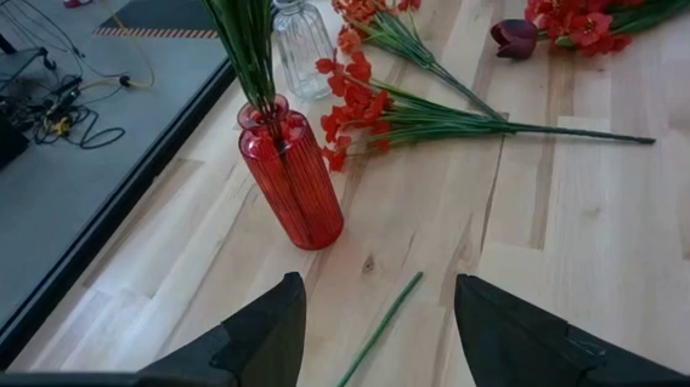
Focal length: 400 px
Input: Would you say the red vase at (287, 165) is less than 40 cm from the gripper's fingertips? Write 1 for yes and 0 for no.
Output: 1
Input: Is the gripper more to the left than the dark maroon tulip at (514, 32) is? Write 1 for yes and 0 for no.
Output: 1
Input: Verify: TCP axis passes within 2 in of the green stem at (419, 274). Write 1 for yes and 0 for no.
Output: 0
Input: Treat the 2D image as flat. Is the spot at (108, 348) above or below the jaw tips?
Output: below
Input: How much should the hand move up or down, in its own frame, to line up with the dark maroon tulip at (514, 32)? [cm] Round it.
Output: up: 10 cm
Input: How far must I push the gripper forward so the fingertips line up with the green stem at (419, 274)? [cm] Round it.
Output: 18 cm
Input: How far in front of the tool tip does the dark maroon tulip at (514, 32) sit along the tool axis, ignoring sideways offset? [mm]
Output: 367 mm
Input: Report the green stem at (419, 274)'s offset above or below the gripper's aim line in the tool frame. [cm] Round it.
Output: down: 9 cm
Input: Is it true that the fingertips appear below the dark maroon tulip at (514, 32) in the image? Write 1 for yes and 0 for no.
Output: 1
